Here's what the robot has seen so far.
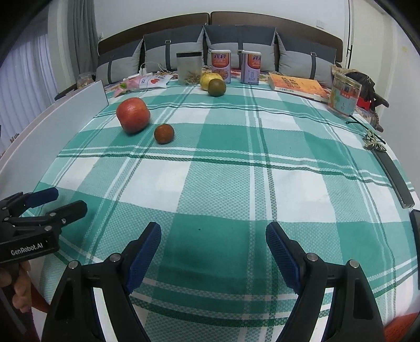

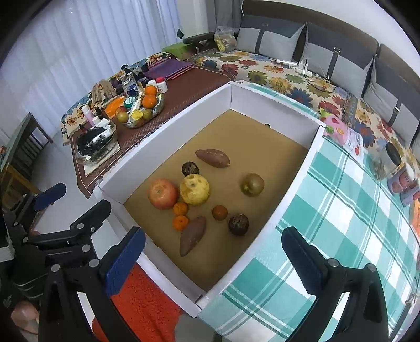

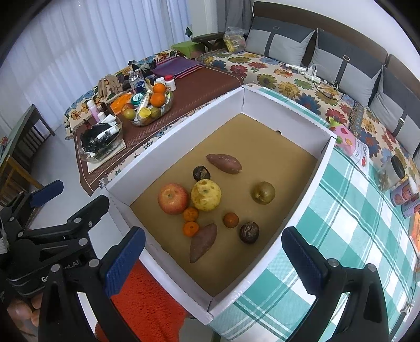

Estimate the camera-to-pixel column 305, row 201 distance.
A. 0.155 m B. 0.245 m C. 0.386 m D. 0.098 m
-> B.
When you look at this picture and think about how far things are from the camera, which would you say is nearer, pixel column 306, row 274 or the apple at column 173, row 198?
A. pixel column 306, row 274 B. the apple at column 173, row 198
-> A.
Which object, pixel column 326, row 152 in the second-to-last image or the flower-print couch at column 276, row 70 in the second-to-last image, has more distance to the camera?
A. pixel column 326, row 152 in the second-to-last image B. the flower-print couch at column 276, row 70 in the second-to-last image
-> B.
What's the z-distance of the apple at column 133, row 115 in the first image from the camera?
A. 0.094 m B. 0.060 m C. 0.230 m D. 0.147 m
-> C.
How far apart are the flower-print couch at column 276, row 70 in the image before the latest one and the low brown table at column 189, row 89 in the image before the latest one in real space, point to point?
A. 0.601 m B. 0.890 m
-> A.
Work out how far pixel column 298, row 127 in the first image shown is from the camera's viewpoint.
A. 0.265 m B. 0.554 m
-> A.
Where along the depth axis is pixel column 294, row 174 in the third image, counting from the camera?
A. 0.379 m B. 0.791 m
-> A.
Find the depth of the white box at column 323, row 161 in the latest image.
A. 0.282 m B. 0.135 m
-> A.
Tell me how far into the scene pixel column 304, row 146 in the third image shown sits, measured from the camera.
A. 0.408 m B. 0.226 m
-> A.
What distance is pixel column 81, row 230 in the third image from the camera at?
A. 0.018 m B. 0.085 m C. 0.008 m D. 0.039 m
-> B.
